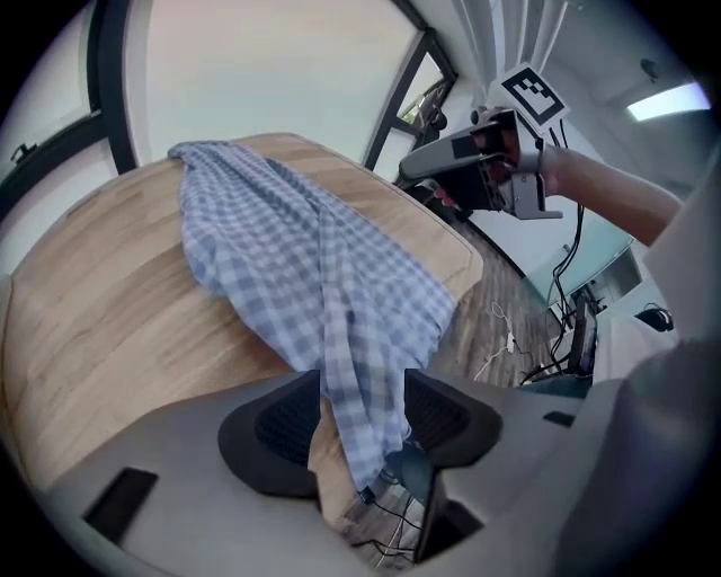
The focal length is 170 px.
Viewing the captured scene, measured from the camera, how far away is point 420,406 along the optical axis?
7.2 centimetres

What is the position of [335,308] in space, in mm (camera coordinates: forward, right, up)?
(152, -25, -18)

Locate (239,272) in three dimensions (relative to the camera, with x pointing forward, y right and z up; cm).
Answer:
(12.1, -10.1, 1.3)

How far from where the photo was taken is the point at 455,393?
55mm

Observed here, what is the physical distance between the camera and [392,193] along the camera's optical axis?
1.286 ft

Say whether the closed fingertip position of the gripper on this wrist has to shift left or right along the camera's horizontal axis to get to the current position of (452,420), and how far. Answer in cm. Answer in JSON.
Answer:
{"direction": "right", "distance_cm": 2.6}

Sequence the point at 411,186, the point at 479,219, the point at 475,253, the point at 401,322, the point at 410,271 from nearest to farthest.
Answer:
1. the point at 401,322
2. the point at 410,271
3. the point at 475,253
4. the point at 411,186
5. the point at 479,219

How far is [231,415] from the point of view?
3.9 centimetres

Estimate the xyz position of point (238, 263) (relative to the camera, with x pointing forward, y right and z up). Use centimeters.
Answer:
(12.3, -10.4, 2.1)

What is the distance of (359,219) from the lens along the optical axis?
0.265 meters

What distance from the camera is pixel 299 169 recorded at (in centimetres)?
31.5

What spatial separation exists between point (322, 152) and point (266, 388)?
58.3 cm

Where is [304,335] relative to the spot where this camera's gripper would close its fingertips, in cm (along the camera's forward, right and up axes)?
(2.4, -5.6, 1.4)

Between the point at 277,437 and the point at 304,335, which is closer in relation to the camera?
the point at 277,437

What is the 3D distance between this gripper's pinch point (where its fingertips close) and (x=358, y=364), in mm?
29

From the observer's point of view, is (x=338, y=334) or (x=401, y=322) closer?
(x=338, y=334)

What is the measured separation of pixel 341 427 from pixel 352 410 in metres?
0.016

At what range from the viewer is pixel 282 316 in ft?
0.428

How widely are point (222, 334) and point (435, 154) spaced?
0.256 metres

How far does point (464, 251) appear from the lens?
1.159 feet

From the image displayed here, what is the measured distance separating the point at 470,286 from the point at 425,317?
151 mm

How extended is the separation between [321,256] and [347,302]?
0.064 m

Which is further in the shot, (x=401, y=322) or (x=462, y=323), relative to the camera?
(x=462, y=323)

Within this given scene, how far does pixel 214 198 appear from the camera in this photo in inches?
7.21

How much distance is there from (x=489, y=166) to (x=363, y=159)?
170.1cm

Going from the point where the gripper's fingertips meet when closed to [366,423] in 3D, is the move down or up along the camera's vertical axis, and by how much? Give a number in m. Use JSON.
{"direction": "down", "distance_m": 0.050}

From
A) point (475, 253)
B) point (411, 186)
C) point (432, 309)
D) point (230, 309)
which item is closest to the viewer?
point (230, 309)
